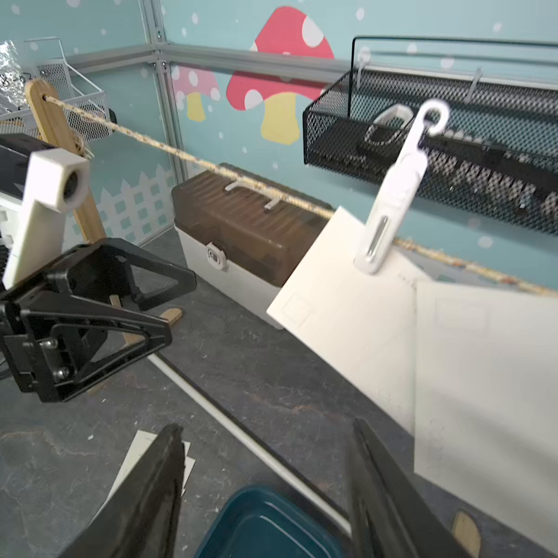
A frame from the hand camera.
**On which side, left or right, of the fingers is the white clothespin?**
The white clothespin is positioned to the gripper's right.

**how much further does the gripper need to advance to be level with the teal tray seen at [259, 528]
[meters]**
The teal tray lies ahead of the gripper tips, along the gripper axis, by 0.172 m.

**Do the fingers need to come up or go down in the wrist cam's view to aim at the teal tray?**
For pointing at the teal tray, the required shift in the wrist image is down.

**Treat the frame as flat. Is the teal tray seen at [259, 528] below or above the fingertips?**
In the frame, the teal tray seen at [259, 528] is below the fingertips.

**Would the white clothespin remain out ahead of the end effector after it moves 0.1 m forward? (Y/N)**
N

